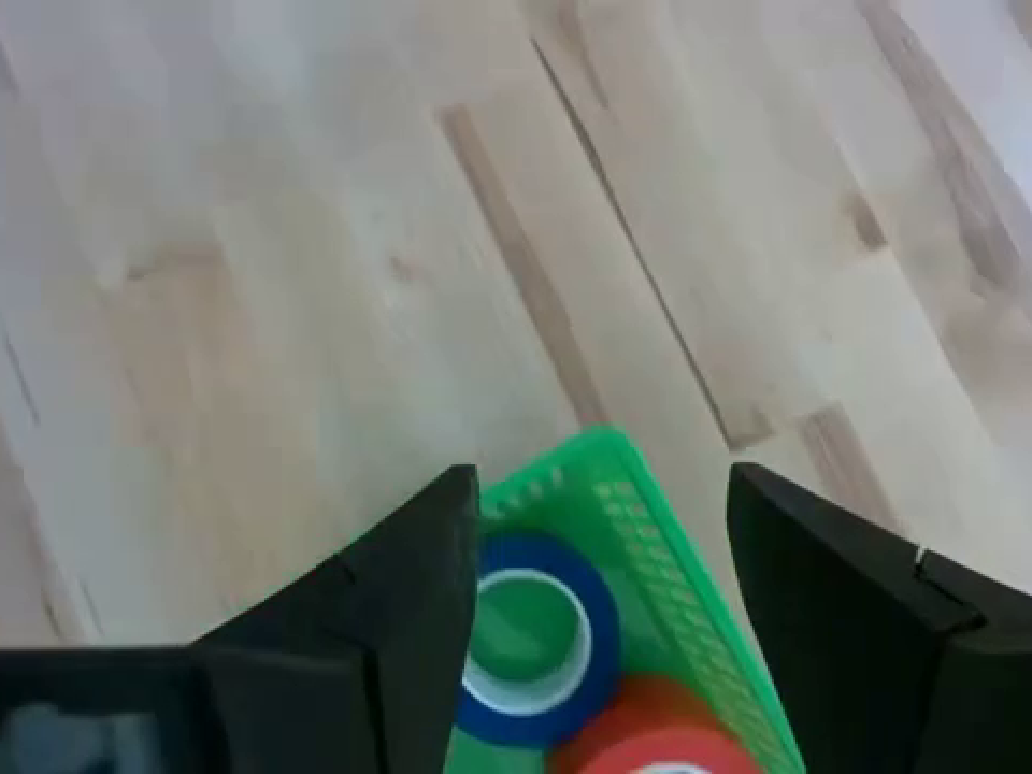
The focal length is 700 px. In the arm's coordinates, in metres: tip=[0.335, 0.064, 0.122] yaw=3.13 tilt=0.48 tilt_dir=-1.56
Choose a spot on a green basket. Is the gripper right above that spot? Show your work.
Green basket: pixel (583, 495)
Where the gripper would land: (589, 485)
Offset right in the picture ≈ -0.002 m
Offset up in the picture ≈ -0.004 m
Picture right, in the arm's axes = (cos(yaw), sin(yaw)) = (cos(3.13), sin(3.13)) = (-1.000, 0.012)
Picture up, in the arm's axes = (-sin(yaw), cos(yaw)) = (-0.012, -1.000)
Move = offset right * picture right + offset up * picture up = -0.002 * (-1.000, 0.012) + (-0.004) * (-0.012, -1.000) = (0.002, 0.004) m
New position = tip + move = (0.335, 0.064) + (0.002, 0.004) = (0.337, 0.068) m
Distance to move = sqrt(0.002^2 + 0.004^2) = 0.004 m
Lined up (within 0.02 m)? 0.004 < 0.02, so yes
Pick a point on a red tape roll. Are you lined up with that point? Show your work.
Red tape roll: pixel (658, 729)
Where the gripper would land: (589, 485)
Offset right in the picture ≈ 0.018 m
Offset up in the picture ≈ -0.067 m
Picture right, in the arm's axes = (cos(yaw), sin(yaw)) = (cos(3.13), sin(3.13)) = (-1.000, 0.012)
Picture up, in the arm's axes = (-sin(yaw), cos(yaw)) = (-0.012, -1.000)
Move = offset right * picture right + offset up * picture up = 0.018 * (-1.000, 0.012) + (-0.067) * (-0.012, -1.000) = (-0.017, 0.067) m
New position = tip + move = (0.335, 0.064) + (-0.017, 0.067) = (0.318, 0.131) m
Distance to move = sqrt((-0.017)^2 + 0.067^2) = 0.069 m
Lined up (within 0.02 m)? 0.069 >= 0.02, so no
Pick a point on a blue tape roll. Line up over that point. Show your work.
Blue tape roll: pixel (517, 712)
Where the gripper would land: (589, 485)
Offset right in the picture ≈ -0.022 m
Offset up in the picture ≈ -0.068 m
Picture right, in the arm's axes = (cos(yaw), sin(yaw)) = (cos(3.13), sin(3.13)) = (-1.000, 0.012)
Picture up, in the arm's axes = (-sin(yaw), cos(yaw)) = (-0.012, -1.000)
Move = offset right * picture right + offset up * picture up = -0.022 * (-1.000, 0.012) + (-0.068) * (-0.012, -1.000) = (0.023, 0.068) m
New position = tip + move = (0.335, 0.064) + (0.023, 0.068) = (0.358, 0.132) m
Distance to move = sqrt(0.023^2 + 0.068^2) = 0.072 m
Already lined up (within 0.02 m)? 0.072 >= 0.02, so no
